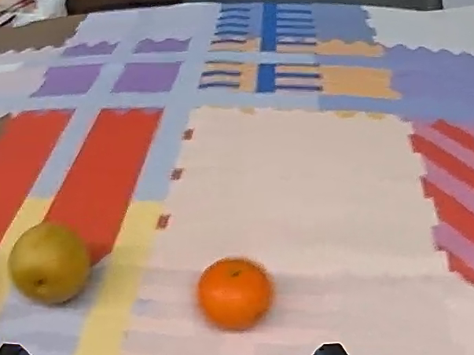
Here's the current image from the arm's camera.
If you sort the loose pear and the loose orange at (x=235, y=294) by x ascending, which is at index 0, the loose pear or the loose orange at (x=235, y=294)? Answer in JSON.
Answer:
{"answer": "the loose pear"}
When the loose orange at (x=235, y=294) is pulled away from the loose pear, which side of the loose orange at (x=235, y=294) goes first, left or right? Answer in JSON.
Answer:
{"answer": "right"}
